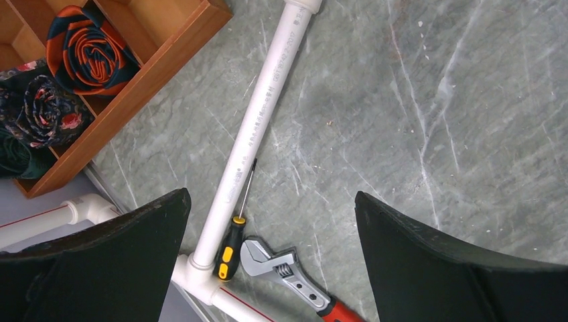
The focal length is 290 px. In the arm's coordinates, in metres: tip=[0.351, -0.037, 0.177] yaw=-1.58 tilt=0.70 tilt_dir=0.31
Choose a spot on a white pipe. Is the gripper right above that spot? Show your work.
White pipe: pixel (291, 30)
Where the gripper would land: (318, 145)
Offset right in the image ≈ -0.023 m
Offset up in the image ≈ 0.108 m
Image right, in the arm's axes = (cos(yaw), sin(yaw)) = (cos(-1.58), sin(-1.58)) = (-0.009, -1.000)
Image up, in the arm's axes = (-sin(yaw), cos(yaw)) = (1.000, -0.009)
Move = offset right × image right + offset up × image up = -0.023 × (-0.009, -1.000) + 0.108 × (1.000, -0.009) = (0.108, 0.022) m
Target = tip + move = (0.351, -0.037) + (0.108, 0.022) = (0.459, -0.015) m
Length of the move = √(0.108² + 0.022²) = 0.110 m
Lined up (within 0.02 m)? 0.110 ≥ 0.02, so no
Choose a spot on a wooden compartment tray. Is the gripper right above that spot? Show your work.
Wooden compartment tray: pixel (143, 20)
Where the gripper would land: (318, 145)
Offset right in the image ≈ -0.194 m
Offset up in the image ≈ 0.130 m
Image right, in the arm's axes = (cos(yaw), sin(yaw)) = (cos(-1.58), sin(-1.58)) = (-0.009, -1.000)
Image up, in the arm's axes = (-sin(yaw), cos(yaw)) = (1.000, -0.009)
Move = offset right × image right + offset up × image up = -0.194 × (-0.009, -1.000) + 0.130 × (1.000, -0.009) = (0.132, 0.193) m
Target = tip + move = (0.351, -0.037) + (0.132, 0.193) = (0.483, 0.156) m
Length of the move = √(0.132² + 0.193²) = 0.234 m
Lined up (within 0.02 m)? 0.234 ≥ 0.02, so no
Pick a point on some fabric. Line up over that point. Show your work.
Fabric: pixel (91, 60)
Where the gripper would land: (318, 145)
Offset right in the image ≈ -0.232 m
Offset up in the image ≈ 0.086 m
Image right, in the arm's axes = (cos(yaw), sin(yaw)) = (cos(-1.58), sin(-1.58)) = (-0.009, -1.000)
Image up, in the arm's axes = (-sin(yaw), cos(yaw)) = (1.000, -0.009)
Move = offset right × image right + offset up × image up = -0.232 × (-0.009, -1.000) + 0.086 × (1.000, -0.009) = (0.088, 0.231) m
Target = tip + move = (0.351, -0.037) + (0.088, 0.231) = (0.439, 0.194) m
Length of the move = √(0.088² + 0.231²) = 0.247 m
Lined up to begin with (within 0.02 m)? 0.247 ≥ 0.02, so no
